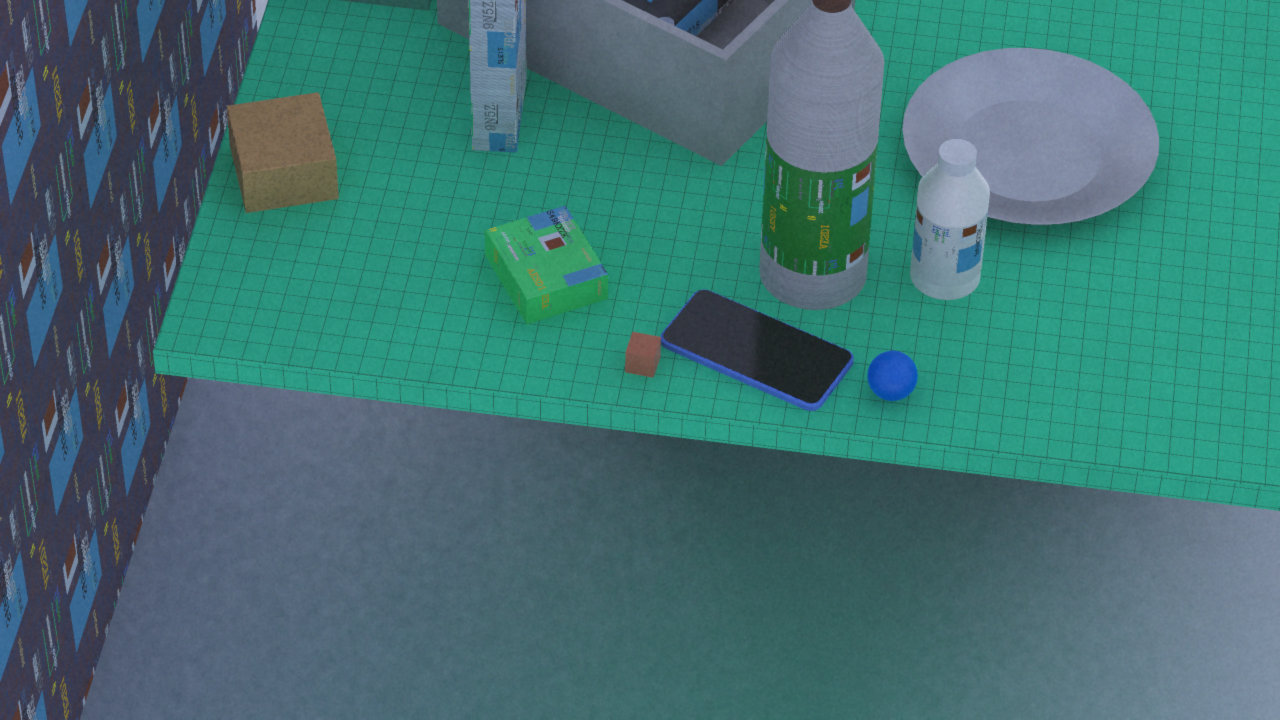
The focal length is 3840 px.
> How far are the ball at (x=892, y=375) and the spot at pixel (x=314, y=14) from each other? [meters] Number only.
0.7
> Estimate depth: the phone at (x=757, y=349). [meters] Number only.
3.1
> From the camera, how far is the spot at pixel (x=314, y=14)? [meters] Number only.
3.3
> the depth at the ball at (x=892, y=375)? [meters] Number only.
3.0
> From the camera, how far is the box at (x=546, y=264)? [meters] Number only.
3.1
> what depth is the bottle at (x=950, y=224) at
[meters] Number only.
3.1
